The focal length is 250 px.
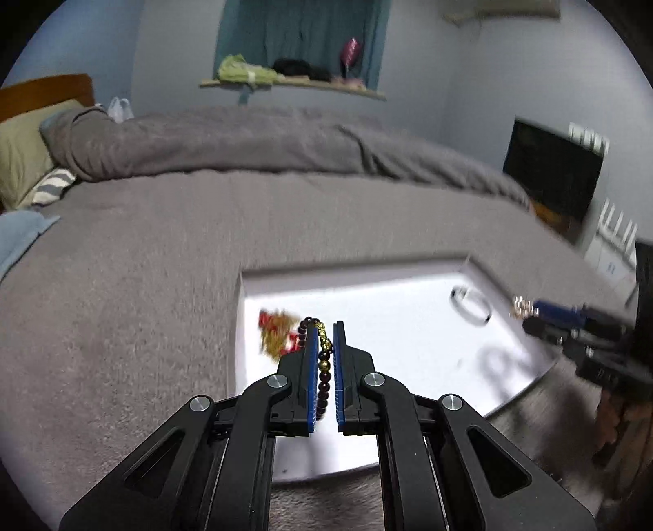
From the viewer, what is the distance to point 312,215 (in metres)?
0.42

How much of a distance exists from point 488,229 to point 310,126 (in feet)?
1.87

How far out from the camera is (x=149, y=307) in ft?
0.71

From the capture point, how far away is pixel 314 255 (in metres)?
0.33

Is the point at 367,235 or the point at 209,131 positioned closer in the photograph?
the point at 367,235

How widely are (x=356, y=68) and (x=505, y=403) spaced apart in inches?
113.23

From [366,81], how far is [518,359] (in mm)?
2448

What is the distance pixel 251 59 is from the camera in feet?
5.67

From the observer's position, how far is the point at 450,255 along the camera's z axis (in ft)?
0.97

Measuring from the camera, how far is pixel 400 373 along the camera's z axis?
19.8 centimetres

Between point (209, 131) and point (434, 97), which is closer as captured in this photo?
point (209, 131)

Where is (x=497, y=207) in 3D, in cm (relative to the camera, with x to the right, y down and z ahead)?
(53.2, -19.4, 63.3)

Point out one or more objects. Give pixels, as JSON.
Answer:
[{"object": "limp beaded bracelet", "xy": [324, 367]}]

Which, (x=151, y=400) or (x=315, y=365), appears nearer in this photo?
(x=315, y=365)

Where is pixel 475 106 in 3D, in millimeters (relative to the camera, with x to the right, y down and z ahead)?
(1263, -1381, 1522)

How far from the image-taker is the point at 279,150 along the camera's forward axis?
0.59 meters

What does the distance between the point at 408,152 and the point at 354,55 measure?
2205mm

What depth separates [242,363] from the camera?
0.599 feet
